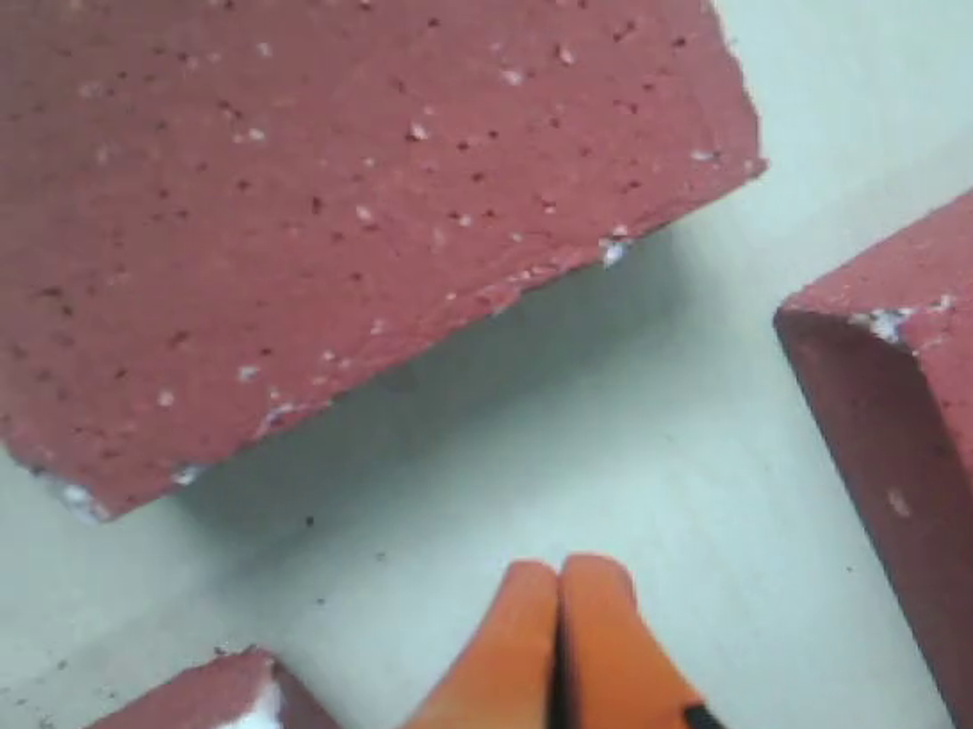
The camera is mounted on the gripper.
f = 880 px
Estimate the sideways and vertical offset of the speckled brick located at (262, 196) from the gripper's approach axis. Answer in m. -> It's 0.041 m to the left and 0.055 m up.
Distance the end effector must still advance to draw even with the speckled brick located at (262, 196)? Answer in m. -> Around 0.020 m to go.
